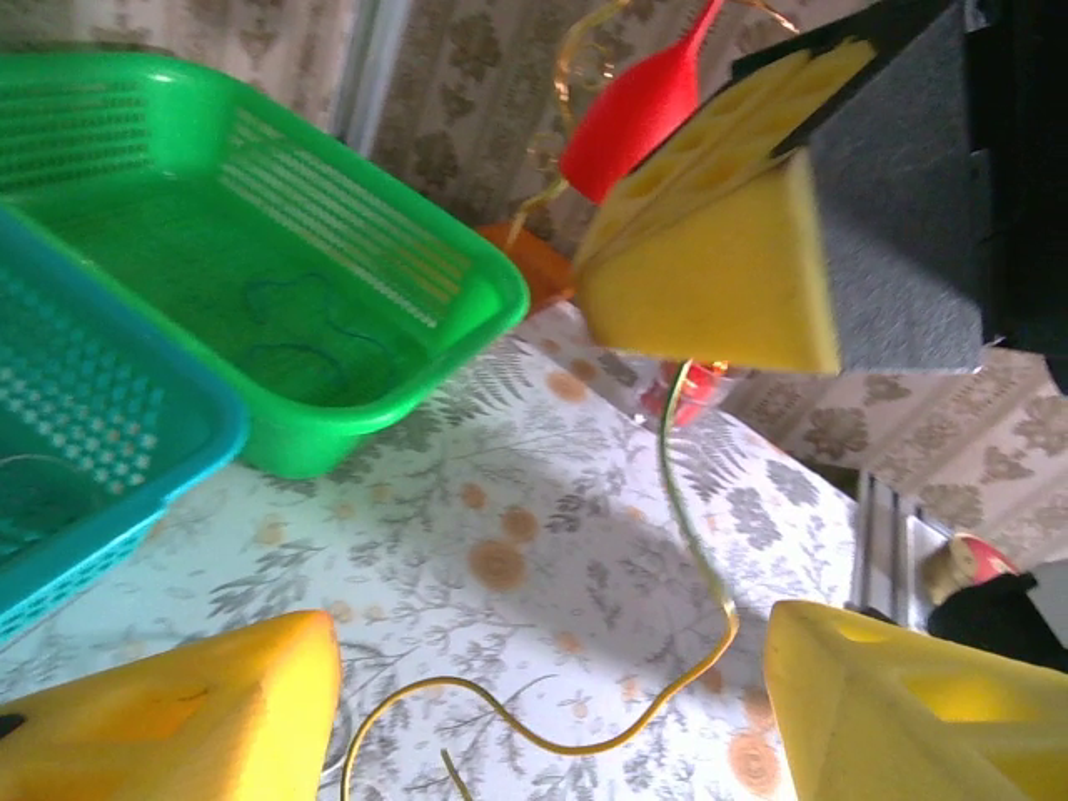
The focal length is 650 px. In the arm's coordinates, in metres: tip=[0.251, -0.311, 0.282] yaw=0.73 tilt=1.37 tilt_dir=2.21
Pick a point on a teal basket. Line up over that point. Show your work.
Teal basket: at (117, 421)
Spot straight below the gripper: below the image
Error right in the image ~ -0.151 m
Error up in the image ~ 0.194 m
Image right, in the arm's axes = (cos(yaw), sin(yaw)) = (cos(0.73), sin(0.73)) = (0.745, 0.667)
Image up, in the arm's axes = (-sin(yaw), cos(yaw)) = (-0.667, 0.745)
Move = error right * image right + error up * image up = -0.151 * (0.745, 0.667) + 0.194 * (-0.667, 0.745) = (-0.242, 0.044) m
Target = tip + move = (0.251, -0.311) + (-0.242, 0.044) = (0.009, -0.267) m
Length of the move = sqrt((-0.242)**2 + 0.044**2) = 0.246 m
Lined up before the move (within 0.02 m)? 0.246 >= 0.02, so no
